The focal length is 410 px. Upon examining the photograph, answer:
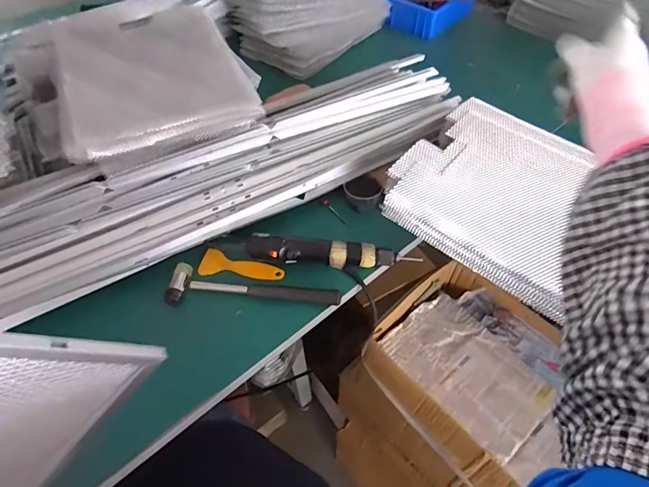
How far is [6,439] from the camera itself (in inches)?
11.64

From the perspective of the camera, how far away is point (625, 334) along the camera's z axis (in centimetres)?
28.0

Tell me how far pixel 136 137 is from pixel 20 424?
1.337 feet

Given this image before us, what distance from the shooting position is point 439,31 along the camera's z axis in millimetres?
1026

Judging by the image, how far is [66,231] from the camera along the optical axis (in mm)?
582

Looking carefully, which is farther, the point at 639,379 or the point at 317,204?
the point at 317,204

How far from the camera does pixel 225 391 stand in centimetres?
52.5

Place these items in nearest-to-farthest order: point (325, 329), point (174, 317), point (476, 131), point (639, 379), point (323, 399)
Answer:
1. point (639, 379)
2. point (174, 317)
3. point (476, 131)
4. point (323, 399)
5. point (325, 329)

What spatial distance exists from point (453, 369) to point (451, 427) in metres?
0.118

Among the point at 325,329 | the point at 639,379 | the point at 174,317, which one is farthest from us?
the point at 325,329

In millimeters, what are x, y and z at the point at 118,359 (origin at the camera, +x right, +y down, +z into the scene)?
(-143, 81, 289)

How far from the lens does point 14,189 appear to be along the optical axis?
61.6 centimetres

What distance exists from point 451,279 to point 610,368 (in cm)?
54.6

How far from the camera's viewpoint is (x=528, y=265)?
1.918ft

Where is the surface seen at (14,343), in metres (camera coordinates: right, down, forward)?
(-0.177, 0.058, 0.241)

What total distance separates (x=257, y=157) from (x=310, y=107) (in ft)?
0.512

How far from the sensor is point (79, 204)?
23.72 inches

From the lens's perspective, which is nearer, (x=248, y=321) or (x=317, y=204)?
(x=248, y=321)

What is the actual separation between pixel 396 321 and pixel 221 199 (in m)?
0.371

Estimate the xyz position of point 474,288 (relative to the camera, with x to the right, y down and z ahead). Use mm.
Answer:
(292, 87, 777)

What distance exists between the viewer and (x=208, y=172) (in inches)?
25.57

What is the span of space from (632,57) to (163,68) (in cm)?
59.5

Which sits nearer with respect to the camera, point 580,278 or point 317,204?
point 580,278
